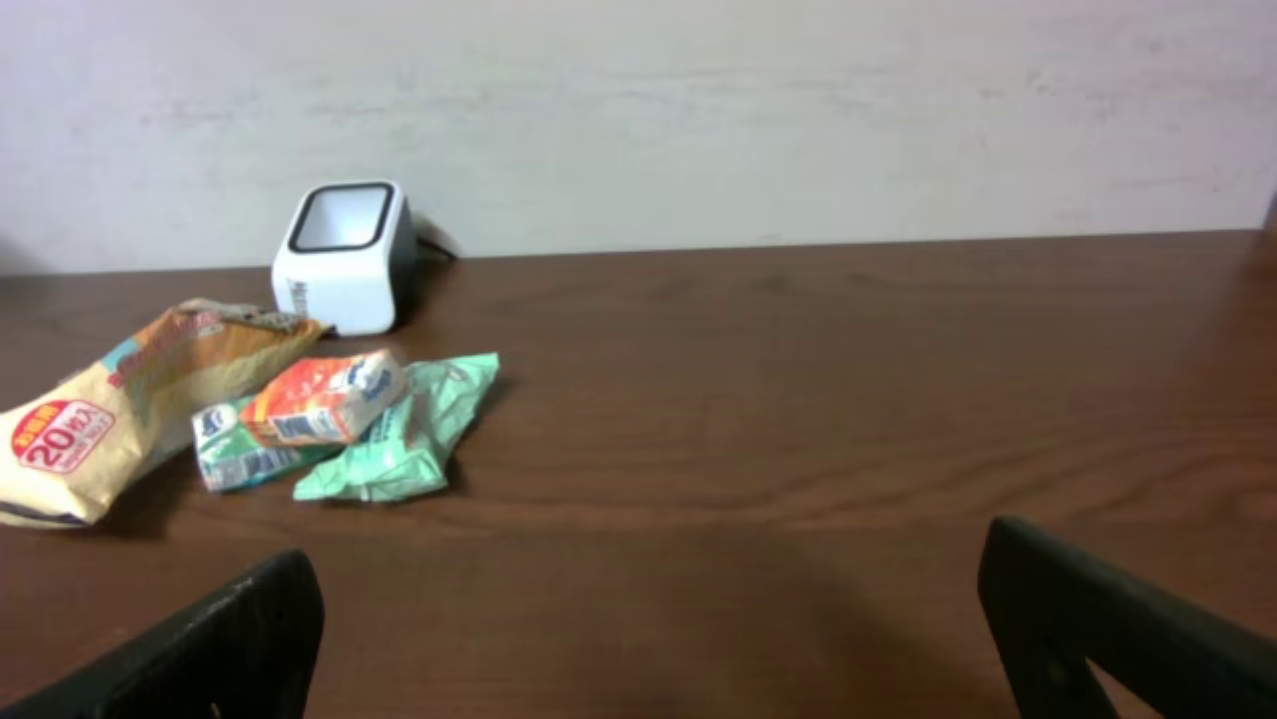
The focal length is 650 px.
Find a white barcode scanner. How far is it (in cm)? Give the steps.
Position in the image: (344, 272)
Endpoints: (276, 257), (416, 257)
Apparent span = 416 - 276 = 140 px
True span ~ 10.3 cm
Distance = focal length * true span / apparent span = 650 * 10.3 / 140 = 47.8 cm
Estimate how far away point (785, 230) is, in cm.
59.5
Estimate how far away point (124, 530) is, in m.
0.334
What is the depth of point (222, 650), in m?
0.073
